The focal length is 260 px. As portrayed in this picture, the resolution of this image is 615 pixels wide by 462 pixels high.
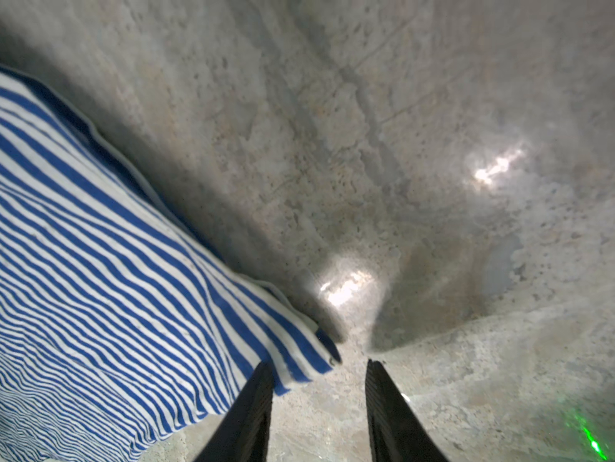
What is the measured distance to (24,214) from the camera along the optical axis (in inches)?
4.51

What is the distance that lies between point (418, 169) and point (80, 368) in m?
0.226

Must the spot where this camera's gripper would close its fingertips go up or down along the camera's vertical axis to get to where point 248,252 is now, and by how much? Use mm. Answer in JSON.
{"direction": "up", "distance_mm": 42}

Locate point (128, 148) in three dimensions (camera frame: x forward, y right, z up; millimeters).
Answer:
(89, -60, 26)

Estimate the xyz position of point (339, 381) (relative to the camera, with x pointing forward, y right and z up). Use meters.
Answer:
(0.115, 0.015, -0.062)

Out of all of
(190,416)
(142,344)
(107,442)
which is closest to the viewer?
(142,344)

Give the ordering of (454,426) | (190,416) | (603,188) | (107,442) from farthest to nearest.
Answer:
(107,442) > (190,416) > (454,426) > (603,188)

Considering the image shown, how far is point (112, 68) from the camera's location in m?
0.078

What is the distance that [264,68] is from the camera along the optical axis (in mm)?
66

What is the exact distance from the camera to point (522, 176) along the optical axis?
0.202 feet

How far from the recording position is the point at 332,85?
64mm

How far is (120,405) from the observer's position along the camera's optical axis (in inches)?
7.30

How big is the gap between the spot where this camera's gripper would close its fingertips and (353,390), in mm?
32

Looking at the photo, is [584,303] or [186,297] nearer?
[584,303]

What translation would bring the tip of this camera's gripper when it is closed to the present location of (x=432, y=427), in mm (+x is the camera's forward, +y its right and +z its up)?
(18, 53, -32)

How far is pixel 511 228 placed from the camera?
0.068 meters

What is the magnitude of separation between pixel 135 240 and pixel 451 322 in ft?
0.396

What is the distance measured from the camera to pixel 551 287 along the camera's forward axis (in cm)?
7.2

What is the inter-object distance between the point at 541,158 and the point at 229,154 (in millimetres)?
82

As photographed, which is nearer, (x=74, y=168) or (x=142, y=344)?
(x=74, y=168)

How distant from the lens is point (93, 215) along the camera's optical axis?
4.11 inches

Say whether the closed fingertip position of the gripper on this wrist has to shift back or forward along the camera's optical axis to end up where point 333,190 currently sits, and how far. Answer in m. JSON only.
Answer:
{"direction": "back", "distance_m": 0.019}

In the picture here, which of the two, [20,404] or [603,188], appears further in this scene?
[20,404]

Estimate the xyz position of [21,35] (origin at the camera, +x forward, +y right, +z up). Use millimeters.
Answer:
(80, -85, 55)

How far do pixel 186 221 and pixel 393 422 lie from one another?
3.43 inches

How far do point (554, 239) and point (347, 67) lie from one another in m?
0.068

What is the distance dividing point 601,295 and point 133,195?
5.84 inches
